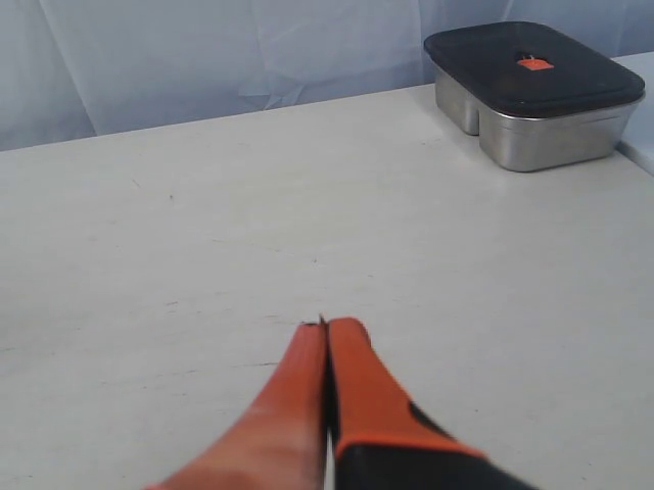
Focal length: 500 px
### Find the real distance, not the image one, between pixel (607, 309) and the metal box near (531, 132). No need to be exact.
~19 cm

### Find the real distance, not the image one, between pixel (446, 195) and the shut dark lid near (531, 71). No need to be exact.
~16 cm

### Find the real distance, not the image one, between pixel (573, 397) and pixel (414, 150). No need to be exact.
~31 cm

